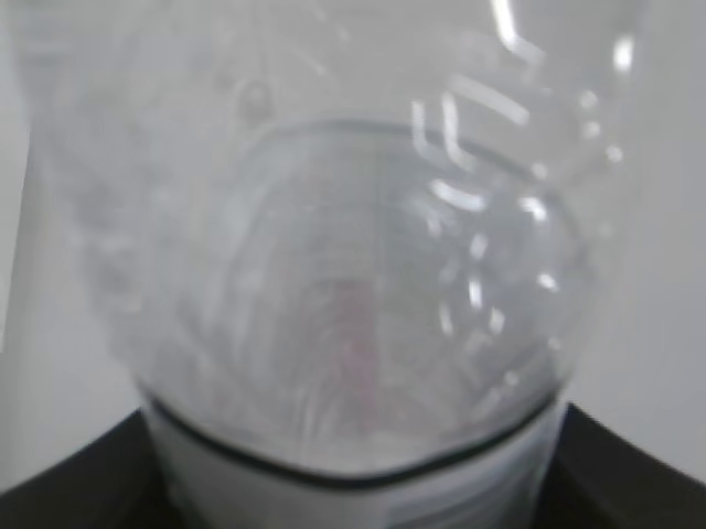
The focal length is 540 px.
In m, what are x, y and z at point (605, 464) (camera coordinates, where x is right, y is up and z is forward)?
(0.033, -0.029, 0.072)

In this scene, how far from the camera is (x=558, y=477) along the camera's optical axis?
7.0 centimetres

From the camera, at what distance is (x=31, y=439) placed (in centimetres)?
38.1

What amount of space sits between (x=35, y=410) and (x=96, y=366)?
5.0 centimetres

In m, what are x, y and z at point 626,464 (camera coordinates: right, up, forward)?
(0.036, -0.029, 0.072)

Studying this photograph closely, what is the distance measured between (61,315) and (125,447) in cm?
38.1

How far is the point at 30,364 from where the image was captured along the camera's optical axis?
39.9cm

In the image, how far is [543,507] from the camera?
0.075 m

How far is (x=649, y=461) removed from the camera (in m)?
0.073

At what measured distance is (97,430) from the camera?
0.379 m

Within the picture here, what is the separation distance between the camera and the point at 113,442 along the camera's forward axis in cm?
7.7

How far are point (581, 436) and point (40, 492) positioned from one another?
7.2cm

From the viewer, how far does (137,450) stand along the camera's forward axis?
75 millimetres

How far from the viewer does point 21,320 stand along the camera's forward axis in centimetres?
40.9

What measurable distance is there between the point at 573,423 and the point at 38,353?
418mm

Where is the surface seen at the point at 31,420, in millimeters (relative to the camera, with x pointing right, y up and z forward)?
(-229, -124, 385)
